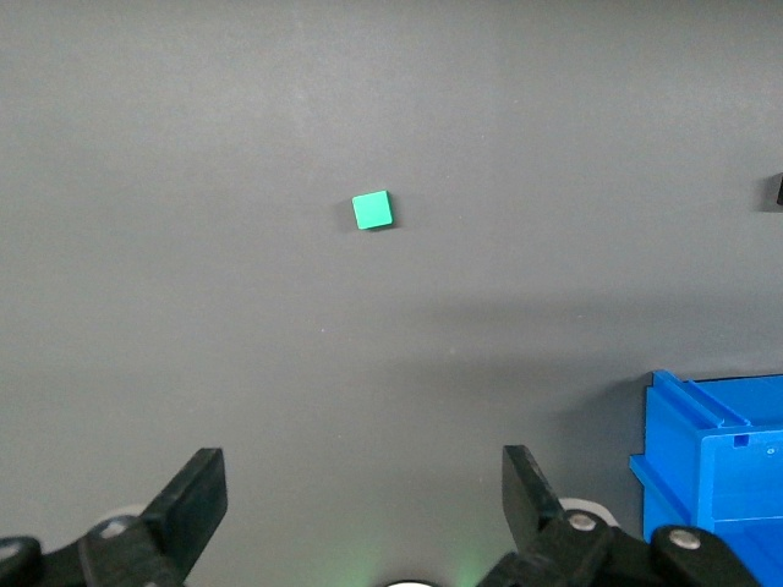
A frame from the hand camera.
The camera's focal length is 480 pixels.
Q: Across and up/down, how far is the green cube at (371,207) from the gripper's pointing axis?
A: Shift 0.016 m to the left and 0.129 m up.
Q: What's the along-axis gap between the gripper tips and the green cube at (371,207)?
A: Around 0.356 m to go.
